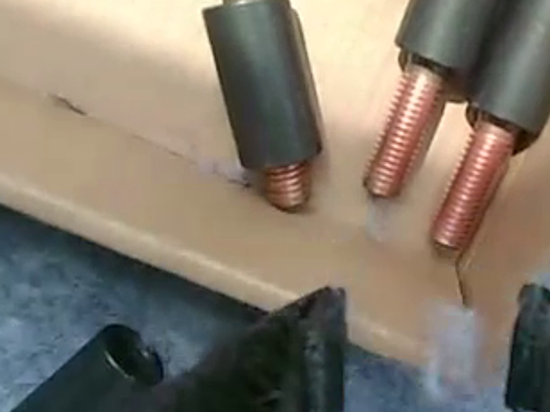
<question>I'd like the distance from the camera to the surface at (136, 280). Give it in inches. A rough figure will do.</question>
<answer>approximately 8 inches</answer>
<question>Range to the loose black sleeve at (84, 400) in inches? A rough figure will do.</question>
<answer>approximately 8 inches</answer>
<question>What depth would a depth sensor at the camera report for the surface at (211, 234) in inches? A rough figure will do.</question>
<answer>approximately 6 inches</answer>
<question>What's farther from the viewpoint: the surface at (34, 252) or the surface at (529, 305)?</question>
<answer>the surface at (34, 252)</answer>
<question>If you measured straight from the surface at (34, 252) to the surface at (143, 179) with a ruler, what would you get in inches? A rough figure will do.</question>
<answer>approximately 2 inches</answer>
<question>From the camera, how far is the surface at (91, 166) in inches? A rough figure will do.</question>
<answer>approximately 6 inches</answer>
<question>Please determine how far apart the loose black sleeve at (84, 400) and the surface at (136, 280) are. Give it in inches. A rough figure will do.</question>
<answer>approximately 1 inch</answer>
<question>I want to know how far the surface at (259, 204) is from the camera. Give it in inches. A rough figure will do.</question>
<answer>approximately 7 inches</answer>
